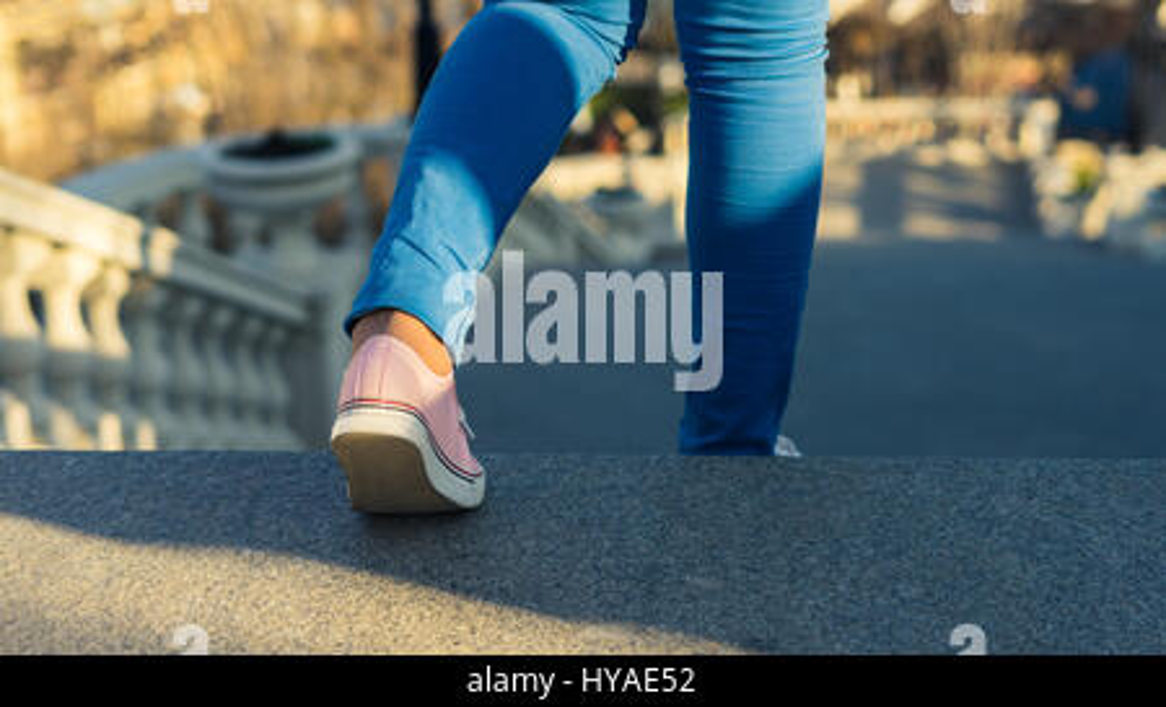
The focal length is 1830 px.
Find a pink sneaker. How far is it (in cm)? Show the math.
Pixel: (402, 433)
Endpoints: (364, 345), (439, 511)
Apparent size = sqrt((439 - 364)^2 + (511 - 345)^2) = 182 px
Actual size: about 11.5 cm
Distance from the camera = focal length * actual size / apparent size = 1830 * 11.5 / 182 = 115.6 cm
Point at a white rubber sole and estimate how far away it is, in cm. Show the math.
Pixel: (397, 464)
Endpoints: (332, 426), (478, 506)
Apparent size = sqrt((478 - 332)^2 + (506 - 426)^2) = 166 px
Actual size: about 10.5 cm
Distance from the camera = focal length * actual size / apparent size = 1830 * 10.5 / 166 = 115.8 cm
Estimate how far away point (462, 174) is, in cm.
118.2
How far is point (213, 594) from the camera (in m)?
1.146
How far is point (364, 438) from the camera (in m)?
1.139
